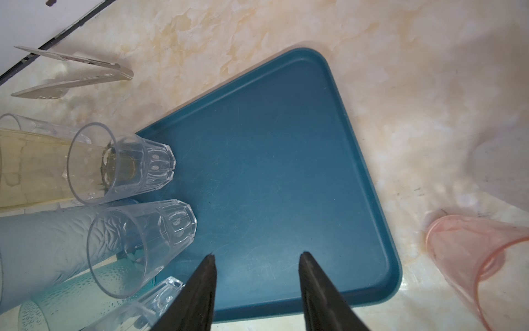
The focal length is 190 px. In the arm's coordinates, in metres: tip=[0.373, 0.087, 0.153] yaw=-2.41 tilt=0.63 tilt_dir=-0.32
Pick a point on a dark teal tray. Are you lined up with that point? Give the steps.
Dark teal tray: pixel (272, 181)
Spot straight below the gripper: (293, 210)
Error right in the picture ≈ -0.024 m
Error up in the picture ≈ 0.032 m
Picture right, in the arm's axes = (cos(yaw), sin(yaw)) = (cos(-2.41), sin(-2.41)) = (-0.744, -0.668)
Picture up, in the arm's axes = (-sin(yaw), cos(yaw)) = (0.668, -0.744)
Move = error right × picture right + error up × picture up = -0.024 × (-0.744, -0.668) + 0.032 × (0.668, -0.744) = (0.039, -0.008) m
New position = tip + move = (0.373, 0.087) + (0.039, -0.008) = (0.412, 0.079) m
Distance to move = √(0.039² + (-0.008)²) = 0.040 m
Lined up (within 0.02 m)? 0.040 ≥ 0.02, so no
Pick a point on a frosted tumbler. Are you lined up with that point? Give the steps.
Frosted tumbler: pixel (461, 251)
Spot straight below the gripper: (293, 210)
Error right in the picture ≈ 0.124 m
Error up in the picture ≈ -0.008 m
Picture right, in the arm's axes = (cos(yaw), sin(yaw)) = (cos(-2.41), sin(-2.41)) = (-0.744, -0.668)
Picture up, in the arm's axes = (-sin(yaw), cos(yaw)) = (0.668, -0.744)
Move = error right × picture right + error up × picture up = 0.124 × (-0.744, -0.668) + (-0.008) × (0.668, -0.744) = (-0.098, -0.077) m
New position = tip + move = (0.373, 0.087) + (-0.098, -0.077) = (0.275, 0.010) m
Distance to move = √((-0.098)² + (-0.077)²) = 0.125 m
Lined up (within 0.02 m)? 0.125 ≥ 0.02, so no
